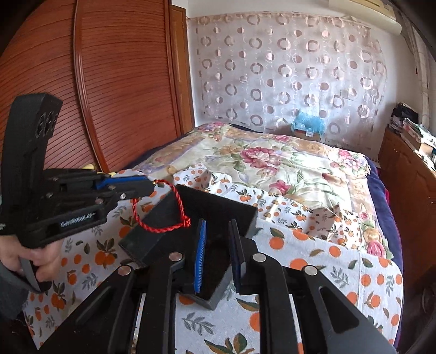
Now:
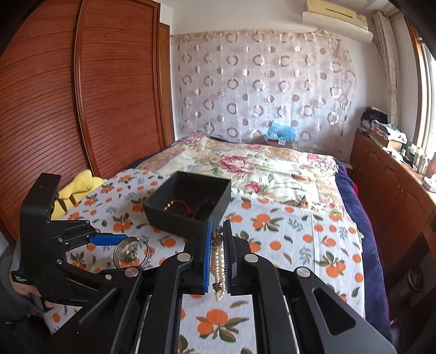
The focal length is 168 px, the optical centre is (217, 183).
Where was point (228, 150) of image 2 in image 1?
[252, 140]
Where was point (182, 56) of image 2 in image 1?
[201, 39]
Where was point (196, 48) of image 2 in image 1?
[215, 31]
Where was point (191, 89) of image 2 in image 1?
[212, 74]
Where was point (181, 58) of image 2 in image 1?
[200, 41]
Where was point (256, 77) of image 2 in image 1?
[282, 61]
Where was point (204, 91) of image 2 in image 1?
[225, 75]
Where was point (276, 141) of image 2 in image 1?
[304, 132]
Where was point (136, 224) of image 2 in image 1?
[121, 258]
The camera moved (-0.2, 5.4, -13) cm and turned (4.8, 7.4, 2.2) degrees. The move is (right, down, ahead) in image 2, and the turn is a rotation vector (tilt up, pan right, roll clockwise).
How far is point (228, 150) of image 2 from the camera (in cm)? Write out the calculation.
Match in image 1: (252, 140)
Lens distortion: small
With the camera's turn undone = (252, 140) rotated by (-4.8, -7.4, -2.2) degrees = (228, 154)
Parallax in y = 154 − 150 = 4 px, too small to triangulate
Estimated depth ≈ 136.9 cm
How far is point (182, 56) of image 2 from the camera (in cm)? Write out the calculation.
Match in image 1: (201, 39)
Lens distortion: too large to triangulate
Estimated depth ≈ 174.9 cm
